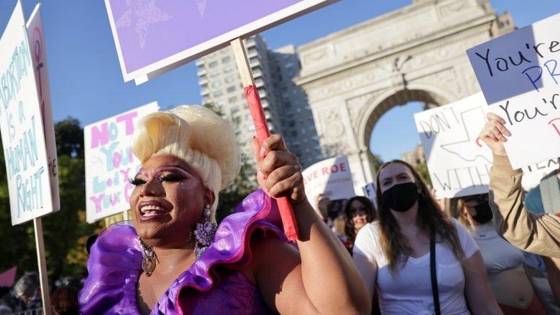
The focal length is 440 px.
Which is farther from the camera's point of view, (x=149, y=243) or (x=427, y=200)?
(x=427, y=200)

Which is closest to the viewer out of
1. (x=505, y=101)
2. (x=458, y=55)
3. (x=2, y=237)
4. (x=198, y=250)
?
(x=198, y=250)

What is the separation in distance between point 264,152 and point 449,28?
73.9 feet

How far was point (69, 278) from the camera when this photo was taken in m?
5.50

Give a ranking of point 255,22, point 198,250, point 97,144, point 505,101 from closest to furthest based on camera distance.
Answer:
1. point 255,22
2. point 198,250
3. point 505,101
4. point 97,144

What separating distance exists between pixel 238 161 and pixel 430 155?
112 inches

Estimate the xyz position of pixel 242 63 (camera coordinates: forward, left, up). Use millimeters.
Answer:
(1175, 98, 247)

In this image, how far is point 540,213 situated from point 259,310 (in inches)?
74.3

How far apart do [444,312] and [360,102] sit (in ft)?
68.3

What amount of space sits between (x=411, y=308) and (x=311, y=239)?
1.46 m

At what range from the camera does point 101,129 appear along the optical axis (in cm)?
527

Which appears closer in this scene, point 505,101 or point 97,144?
point 505,101

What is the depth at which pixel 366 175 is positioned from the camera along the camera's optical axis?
2161cm

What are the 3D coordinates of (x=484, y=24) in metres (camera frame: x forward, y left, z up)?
(21.09, -9.71, 6.29)

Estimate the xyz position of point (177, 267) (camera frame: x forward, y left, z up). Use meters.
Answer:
(1.50, 0.35, -0.37)

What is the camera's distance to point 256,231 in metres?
1.34

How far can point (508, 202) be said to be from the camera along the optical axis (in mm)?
1956

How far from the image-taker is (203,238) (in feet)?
4.84

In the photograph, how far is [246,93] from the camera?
3.57ft

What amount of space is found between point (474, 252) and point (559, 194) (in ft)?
1.84

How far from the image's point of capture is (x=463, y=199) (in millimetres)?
3748

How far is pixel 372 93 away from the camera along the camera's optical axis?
22516mm
